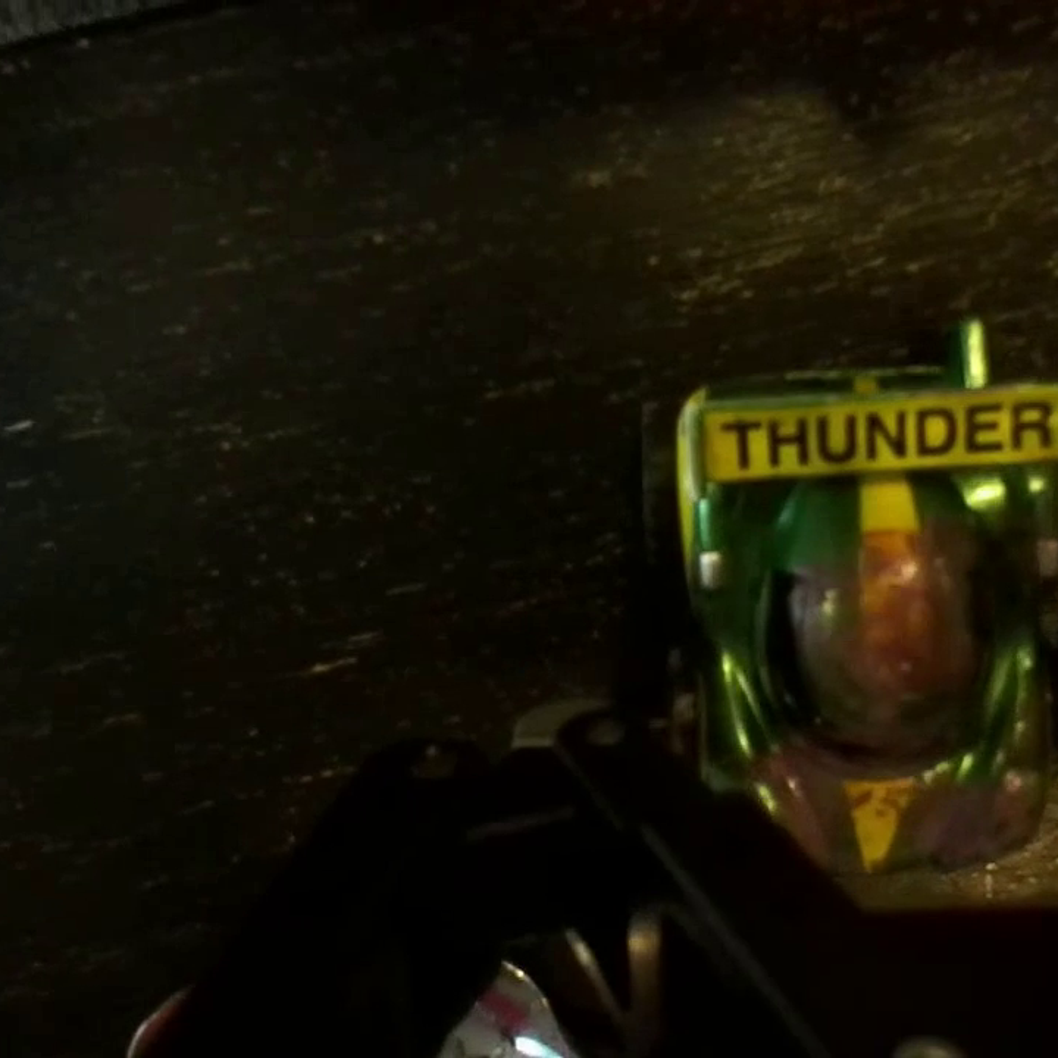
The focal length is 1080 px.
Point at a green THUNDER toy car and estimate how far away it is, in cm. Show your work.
Position in the image: (877, 487)
Endpoints: (686, 610), (1052, 590)
Apparent span = sqrt((1052 - 686)^2 + (610 - 590)^2) = 367 px
Actual span ≈ 5.2 cm
Distance = focal length * actual span / apparent span = 1080 * 5.2 / 367 = 15.3 cm
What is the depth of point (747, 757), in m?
0.154
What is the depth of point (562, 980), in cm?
18.9
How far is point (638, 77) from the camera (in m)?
0.173
